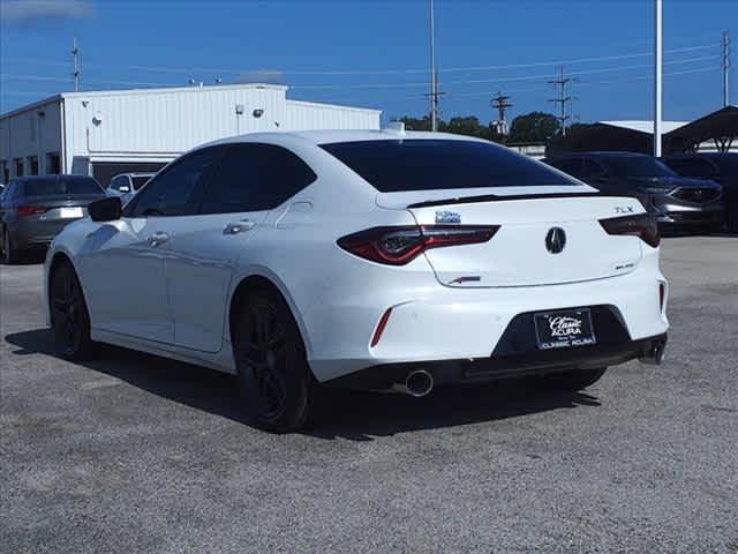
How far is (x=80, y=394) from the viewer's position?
656 centimetres

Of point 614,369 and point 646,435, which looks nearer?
point 646,435

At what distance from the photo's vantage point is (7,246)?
17594 millimetres

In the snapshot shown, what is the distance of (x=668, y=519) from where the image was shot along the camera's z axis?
152 inches

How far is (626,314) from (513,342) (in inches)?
27.1

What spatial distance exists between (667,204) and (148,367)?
1313 cm

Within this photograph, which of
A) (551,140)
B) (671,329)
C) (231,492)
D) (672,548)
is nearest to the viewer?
(672,548)

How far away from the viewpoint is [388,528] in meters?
3.90

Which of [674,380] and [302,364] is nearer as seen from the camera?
[302,364]

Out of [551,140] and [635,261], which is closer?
[635,261]

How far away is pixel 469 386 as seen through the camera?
20.9ft

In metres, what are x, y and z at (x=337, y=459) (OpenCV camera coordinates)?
(-0.14, 0.83, 4.84)

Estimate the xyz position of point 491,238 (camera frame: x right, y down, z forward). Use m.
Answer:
(0.55, -0.17, 4.80)

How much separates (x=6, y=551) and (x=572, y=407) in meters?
3.06

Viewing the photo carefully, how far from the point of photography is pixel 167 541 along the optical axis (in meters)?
3.86

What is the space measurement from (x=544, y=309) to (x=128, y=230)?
3.11 meters

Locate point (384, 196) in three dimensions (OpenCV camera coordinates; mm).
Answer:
(73, -374, 4969)

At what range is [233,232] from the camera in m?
5.64

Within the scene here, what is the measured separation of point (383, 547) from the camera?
12.1 ft

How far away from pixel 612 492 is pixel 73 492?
7.36ft

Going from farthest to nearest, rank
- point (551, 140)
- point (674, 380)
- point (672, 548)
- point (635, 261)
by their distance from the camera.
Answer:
1. point (551, 140)
2. point (674, 380)
3. point (635, 261)
4. point (672, 548)

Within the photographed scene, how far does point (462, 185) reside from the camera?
5238 millimetres

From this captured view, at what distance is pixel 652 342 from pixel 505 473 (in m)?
1.24
